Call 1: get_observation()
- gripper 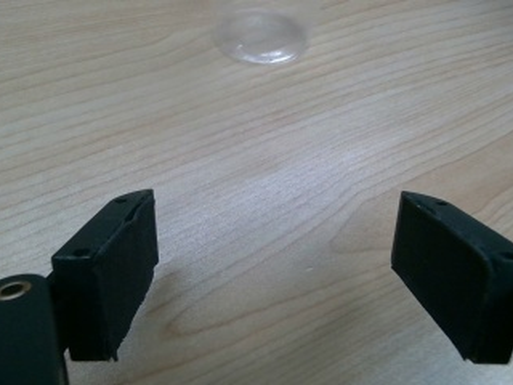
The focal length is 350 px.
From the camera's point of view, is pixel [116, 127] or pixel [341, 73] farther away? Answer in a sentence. I think pixel [341, 73].
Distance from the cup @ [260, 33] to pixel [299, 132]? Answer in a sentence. The distance is about 2.6 inches.
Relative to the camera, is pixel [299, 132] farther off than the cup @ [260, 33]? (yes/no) no
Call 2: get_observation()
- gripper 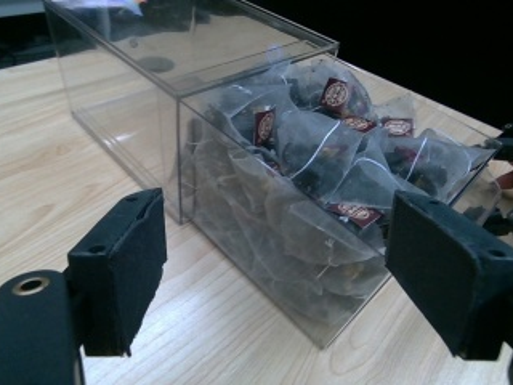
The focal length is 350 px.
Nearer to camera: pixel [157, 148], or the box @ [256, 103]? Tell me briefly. Should be the box @ [256, 103].
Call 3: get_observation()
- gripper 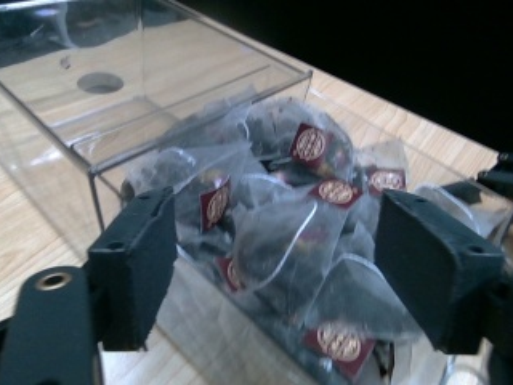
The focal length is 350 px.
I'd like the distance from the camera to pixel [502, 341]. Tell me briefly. Close to 2.6 inches.
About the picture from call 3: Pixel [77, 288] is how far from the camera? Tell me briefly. Around 2.4 inches.
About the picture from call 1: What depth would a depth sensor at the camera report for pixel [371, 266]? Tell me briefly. Roughly 4.7 inches from the viewpoint.
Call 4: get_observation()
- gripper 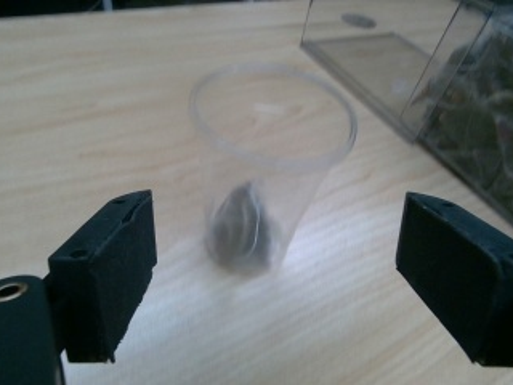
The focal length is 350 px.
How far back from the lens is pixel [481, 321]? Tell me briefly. 2.8 inches from the camera.
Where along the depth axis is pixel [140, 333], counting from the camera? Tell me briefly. Roughly 6.5 inches from the viewpoint.
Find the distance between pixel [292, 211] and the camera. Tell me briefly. Depth: 5.9 inches.
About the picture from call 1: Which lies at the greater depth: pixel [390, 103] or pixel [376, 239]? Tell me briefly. pixel [390, 103]
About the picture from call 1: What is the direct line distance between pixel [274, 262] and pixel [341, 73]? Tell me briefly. Best guess: 4.1 inches.
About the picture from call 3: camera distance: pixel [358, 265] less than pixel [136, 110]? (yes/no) yes
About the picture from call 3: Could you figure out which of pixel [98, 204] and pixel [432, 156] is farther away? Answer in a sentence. The more distant is pixel [432, 156].
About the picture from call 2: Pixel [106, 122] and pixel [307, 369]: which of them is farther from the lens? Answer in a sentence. Pixel [106, 122] lies farther out.
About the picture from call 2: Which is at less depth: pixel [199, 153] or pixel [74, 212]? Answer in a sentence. Pretty sure it's pixel [199, 153].
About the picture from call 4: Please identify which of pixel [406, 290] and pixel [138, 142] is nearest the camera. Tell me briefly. Pixel [406, 290].
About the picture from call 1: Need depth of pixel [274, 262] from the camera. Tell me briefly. Approximately 4.6 inches.
